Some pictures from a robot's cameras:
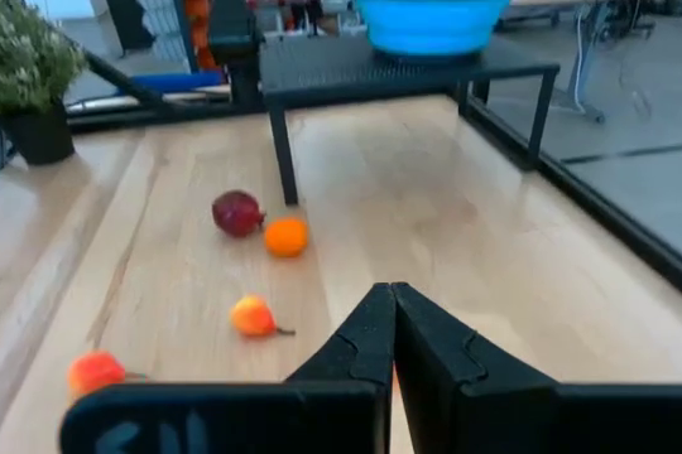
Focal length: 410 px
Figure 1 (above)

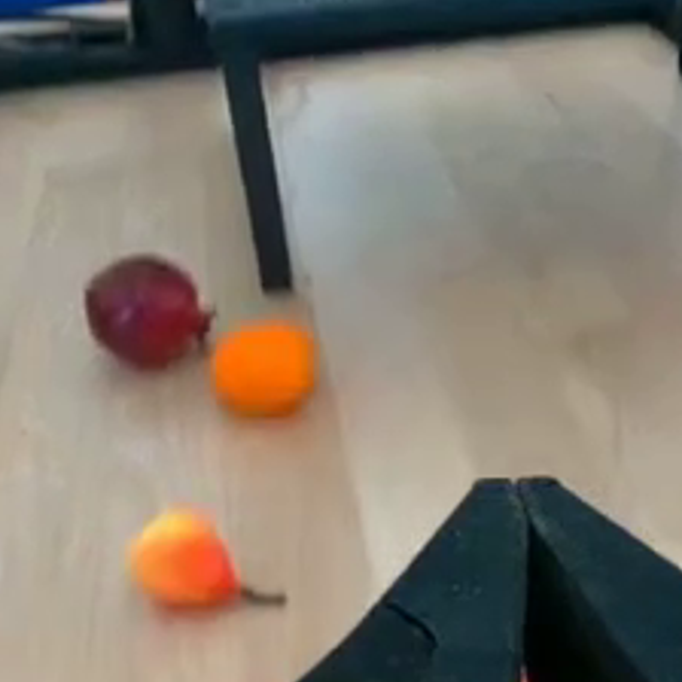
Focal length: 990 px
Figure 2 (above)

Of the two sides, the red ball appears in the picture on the left.
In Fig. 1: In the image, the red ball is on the left.
